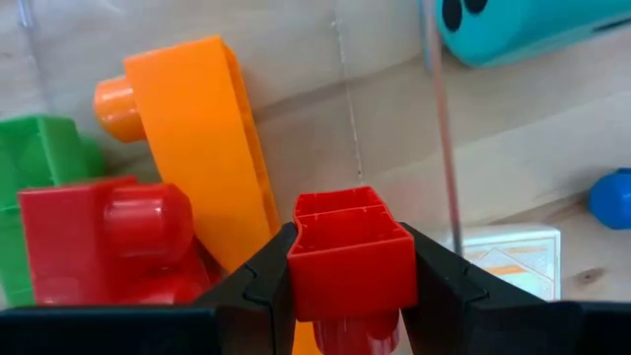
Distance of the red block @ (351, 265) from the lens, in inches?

3.0 inches

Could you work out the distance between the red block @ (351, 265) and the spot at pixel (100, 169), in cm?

14.1 centimetres

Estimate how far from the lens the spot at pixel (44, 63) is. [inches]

6.0 inches

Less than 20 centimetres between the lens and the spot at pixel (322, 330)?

yes

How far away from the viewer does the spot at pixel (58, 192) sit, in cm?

8.8 centimetres

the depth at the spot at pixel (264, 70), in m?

0.155 metres

